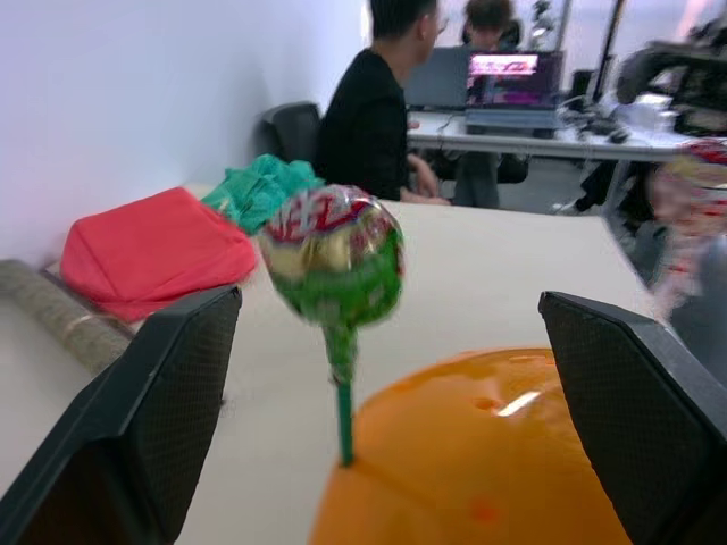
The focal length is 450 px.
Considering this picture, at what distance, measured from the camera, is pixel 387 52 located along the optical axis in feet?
3.687

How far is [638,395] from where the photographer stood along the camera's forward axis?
6.9 cm

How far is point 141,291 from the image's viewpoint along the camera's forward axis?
52.1cm

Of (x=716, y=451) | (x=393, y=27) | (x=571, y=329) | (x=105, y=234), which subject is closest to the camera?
(x=716, y=451)

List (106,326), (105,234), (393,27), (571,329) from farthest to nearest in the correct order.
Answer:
(393,27) → (105,234) → (106,326) → (571,329)

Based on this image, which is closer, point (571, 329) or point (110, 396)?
point (110, 396)

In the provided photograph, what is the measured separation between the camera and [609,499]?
3.04 inches

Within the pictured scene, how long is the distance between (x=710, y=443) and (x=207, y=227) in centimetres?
64.7

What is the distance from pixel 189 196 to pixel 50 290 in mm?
264

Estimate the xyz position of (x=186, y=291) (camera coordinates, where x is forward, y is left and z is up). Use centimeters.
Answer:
(52.9, 20.4, -2.2)

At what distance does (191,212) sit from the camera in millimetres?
674

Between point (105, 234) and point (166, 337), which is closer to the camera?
point (166, 337)

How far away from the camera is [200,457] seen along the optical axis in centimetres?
7.5

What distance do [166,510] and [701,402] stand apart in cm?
7.7

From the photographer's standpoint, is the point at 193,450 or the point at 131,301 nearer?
the point at 193,450

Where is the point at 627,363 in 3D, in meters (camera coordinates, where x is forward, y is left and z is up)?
(0.072, -0.043, -0.015)

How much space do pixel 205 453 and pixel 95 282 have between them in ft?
1.726

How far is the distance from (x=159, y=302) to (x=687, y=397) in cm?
53.5

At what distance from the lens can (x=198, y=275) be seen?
54.3 centimetres

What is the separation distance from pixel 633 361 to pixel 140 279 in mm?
556

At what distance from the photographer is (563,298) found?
0.098 metres

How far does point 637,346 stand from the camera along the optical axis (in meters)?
0.071

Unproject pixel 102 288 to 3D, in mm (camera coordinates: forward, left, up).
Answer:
(512, 294, -19)
